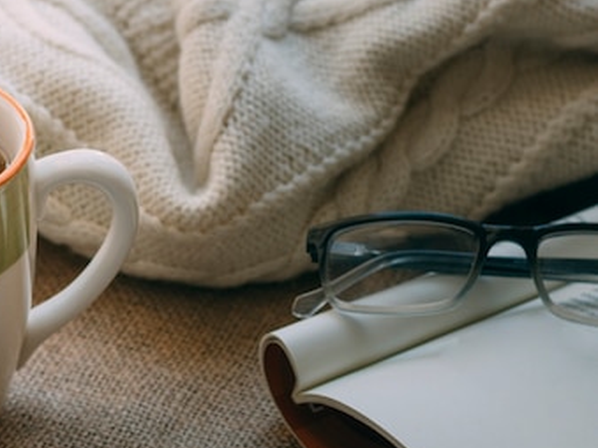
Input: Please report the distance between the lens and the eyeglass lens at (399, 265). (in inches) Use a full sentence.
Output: The range from the camera to the eyeglass lens at (399, 265) is 26.0 in.
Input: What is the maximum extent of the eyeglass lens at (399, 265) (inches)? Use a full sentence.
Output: The object referred to as the eyeglass lens at (399, 265) is roughly 2.1 in long.
